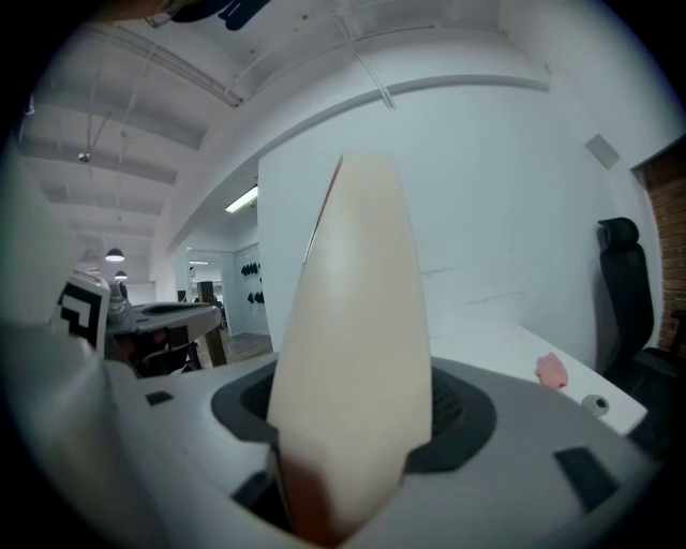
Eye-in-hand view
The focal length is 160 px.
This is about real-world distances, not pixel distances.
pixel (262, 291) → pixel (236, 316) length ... 1.52 m
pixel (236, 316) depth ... 4.25 m
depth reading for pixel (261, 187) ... 1.06 m
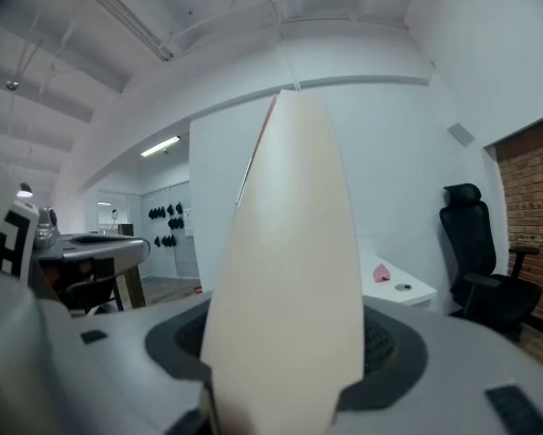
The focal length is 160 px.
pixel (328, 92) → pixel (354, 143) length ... 0.51 m
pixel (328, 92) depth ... 1.06 m
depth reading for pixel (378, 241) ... 0.97 m
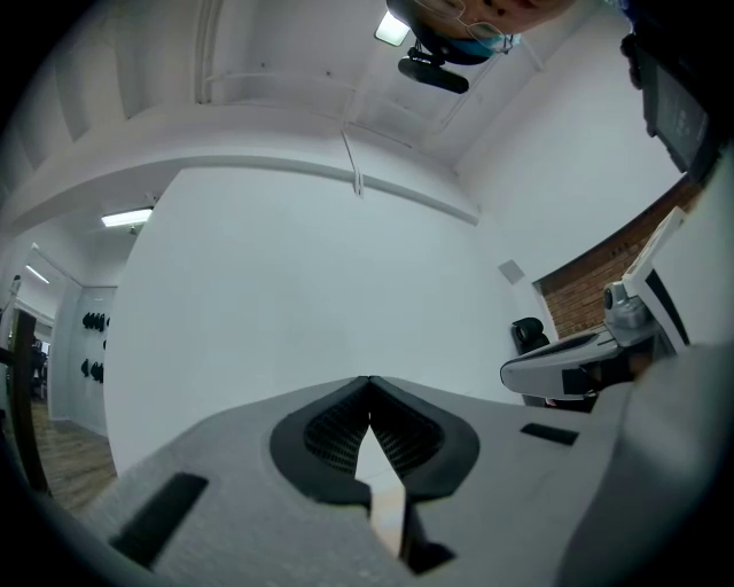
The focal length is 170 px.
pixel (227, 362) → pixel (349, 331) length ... 0.39 m
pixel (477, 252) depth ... 1.26 m
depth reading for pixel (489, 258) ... 1.32 m
